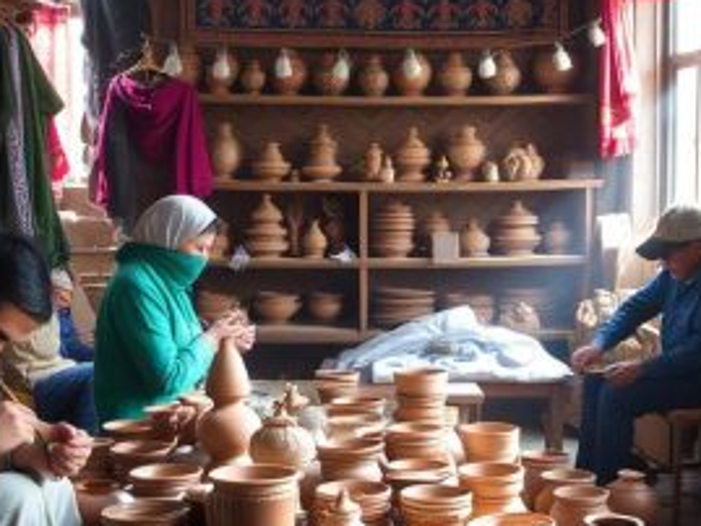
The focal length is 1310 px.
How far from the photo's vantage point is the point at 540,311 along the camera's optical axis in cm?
758

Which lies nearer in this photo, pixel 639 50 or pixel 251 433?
pixel 251 433

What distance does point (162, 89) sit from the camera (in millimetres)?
7177

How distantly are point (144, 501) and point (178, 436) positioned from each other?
2.13 feet

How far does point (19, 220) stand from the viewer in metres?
6.00

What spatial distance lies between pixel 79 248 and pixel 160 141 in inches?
36.4

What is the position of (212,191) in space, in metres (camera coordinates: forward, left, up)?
(7.39, 0.77, 0.40)

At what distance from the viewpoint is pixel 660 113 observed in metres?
7.26

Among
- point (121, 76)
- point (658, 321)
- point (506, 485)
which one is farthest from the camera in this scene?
point (121, 76)

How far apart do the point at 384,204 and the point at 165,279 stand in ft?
11.1

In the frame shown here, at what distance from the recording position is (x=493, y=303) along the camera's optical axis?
7.57 metres

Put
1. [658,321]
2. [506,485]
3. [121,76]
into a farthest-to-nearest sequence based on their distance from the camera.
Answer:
[121,76]
[658,321]
[506,485]

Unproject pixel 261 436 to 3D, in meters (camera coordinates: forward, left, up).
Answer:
(3.12, 0.21, -0.41)

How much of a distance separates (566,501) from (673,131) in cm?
393

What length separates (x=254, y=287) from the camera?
7704 millimetres

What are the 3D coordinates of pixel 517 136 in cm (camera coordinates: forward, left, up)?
(781, -100, 76)

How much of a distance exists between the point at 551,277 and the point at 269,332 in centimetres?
167

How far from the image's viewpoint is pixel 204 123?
767 cm

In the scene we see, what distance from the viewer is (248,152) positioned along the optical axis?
776cm

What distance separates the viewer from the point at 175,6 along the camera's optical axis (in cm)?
758

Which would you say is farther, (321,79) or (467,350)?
(321,79)

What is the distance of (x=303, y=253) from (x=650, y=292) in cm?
250
